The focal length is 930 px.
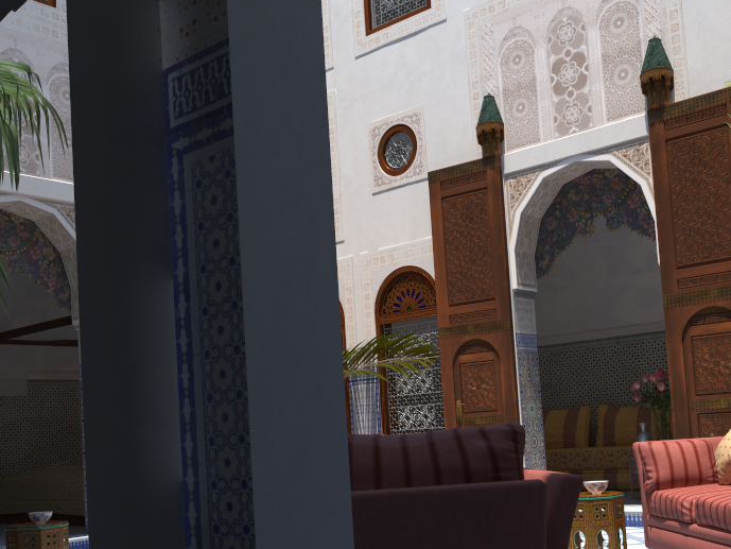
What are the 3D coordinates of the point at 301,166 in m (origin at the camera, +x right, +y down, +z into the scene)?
(-0.07, -0.12, 1.08)

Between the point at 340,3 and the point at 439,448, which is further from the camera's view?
the point at 340,3

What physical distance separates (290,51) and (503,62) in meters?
5.73

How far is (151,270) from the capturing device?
4.19 feet

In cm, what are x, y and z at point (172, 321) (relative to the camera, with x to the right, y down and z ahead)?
(-27, 7, 129)

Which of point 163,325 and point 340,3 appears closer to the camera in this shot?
point 163,325

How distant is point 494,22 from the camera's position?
668 cm

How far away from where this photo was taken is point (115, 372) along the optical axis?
3.95 ft

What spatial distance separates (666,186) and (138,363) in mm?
4930

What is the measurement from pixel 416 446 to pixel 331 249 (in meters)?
1.06

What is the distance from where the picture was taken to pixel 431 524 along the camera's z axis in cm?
193

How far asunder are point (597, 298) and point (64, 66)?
16.0ft

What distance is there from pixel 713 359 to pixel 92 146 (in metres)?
4.79

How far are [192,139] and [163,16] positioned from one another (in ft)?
0.65

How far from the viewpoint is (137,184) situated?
1.28 m

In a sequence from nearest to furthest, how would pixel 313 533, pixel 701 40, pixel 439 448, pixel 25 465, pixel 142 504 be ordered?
pixel 313 533 < pixel 142 504 < pixel 439 448 < pixel 701 40 < pixel 25 465

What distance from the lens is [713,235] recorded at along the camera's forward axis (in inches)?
214

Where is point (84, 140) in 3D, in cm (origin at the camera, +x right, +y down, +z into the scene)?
(-36, -17, 123)

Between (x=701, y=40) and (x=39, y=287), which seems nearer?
(x=701, y=40)

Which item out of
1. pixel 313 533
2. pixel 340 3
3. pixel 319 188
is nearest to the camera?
pixel 313 533

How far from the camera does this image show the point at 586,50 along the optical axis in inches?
243

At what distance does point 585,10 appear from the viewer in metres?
6.22

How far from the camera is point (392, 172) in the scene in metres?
7.19
